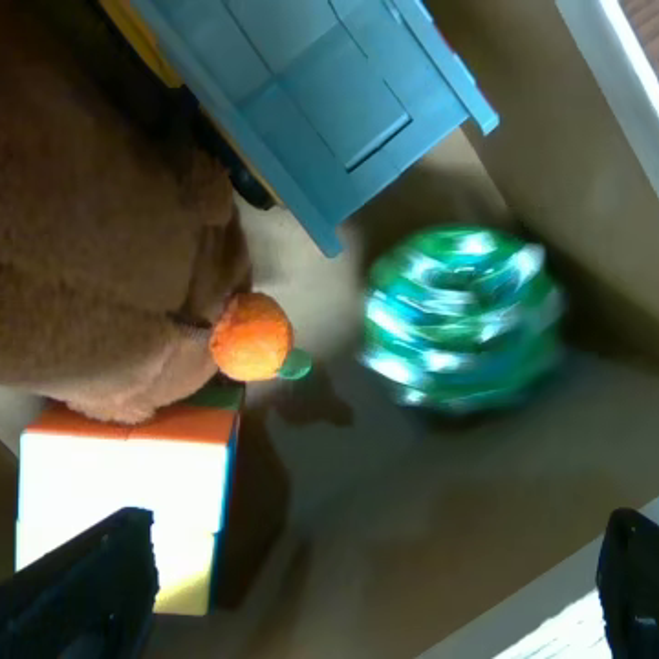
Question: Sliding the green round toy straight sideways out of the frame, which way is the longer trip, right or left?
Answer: left

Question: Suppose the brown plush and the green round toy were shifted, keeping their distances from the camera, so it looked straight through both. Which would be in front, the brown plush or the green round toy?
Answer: the brown plush

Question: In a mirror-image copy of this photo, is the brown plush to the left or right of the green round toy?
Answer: right

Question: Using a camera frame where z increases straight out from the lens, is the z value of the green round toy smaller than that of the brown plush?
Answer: no

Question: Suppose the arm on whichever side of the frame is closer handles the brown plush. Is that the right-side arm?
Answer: no

